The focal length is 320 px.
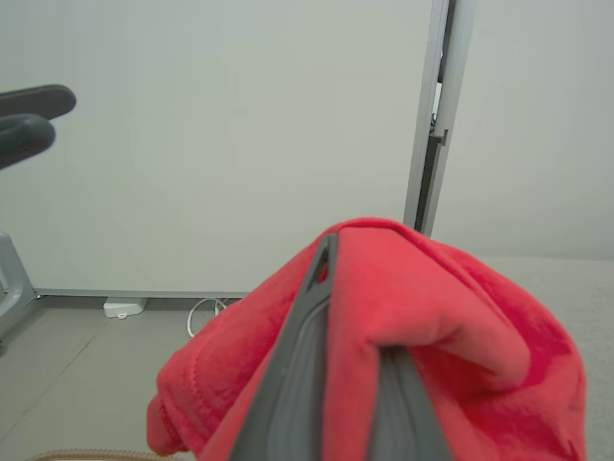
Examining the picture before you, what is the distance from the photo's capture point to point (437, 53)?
22.02 inches

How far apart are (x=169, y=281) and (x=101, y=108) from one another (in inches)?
16.28

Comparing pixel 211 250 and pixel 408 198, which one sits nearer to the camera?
pixel 408 198

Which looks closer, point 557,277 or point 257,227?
point 557,277

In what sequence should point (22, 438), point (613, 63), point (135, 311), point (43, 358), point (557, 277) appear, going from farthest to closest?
point (135, 311), point (43, 358), point (22, 438), point (613, 63), point (557, 277)

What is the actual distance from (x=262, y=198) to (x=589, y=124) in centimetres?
72.0

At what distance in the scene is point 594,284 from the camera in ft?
1.16

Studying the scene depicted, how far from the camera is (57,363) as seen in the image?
74.5 cm

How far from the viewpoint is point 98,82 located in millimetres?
628

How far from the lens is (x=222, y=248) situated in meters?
0.78

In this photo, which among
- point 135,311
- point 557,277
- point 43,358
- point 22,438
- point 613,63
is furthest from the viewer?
point 135,311

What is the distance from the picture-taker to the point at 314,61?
58.3 centimetres

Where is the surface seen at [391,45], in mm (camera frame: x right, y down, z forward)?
(155, -342, 559)

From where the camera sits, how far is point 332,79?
59.4 cm

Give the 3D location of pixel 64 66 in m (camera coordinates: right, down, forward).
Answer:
(-0.457, -0.308, 0.620)

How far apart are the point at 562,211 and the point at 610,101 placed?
0.25 m

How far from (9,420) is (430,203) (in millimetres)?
952

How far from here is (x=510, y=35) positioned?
52.9cm

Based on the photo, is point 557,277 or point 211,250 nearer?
point 557,277

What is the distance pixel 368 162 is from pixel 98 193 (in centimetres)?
59.6

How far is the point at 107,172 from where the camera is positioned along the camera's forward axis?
710 millimetres

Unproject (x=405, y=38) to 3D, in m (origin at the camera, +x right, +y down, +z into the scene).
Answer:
(0.180, -0.354, 0.553)

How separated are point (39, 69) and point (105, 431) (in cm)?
69.0
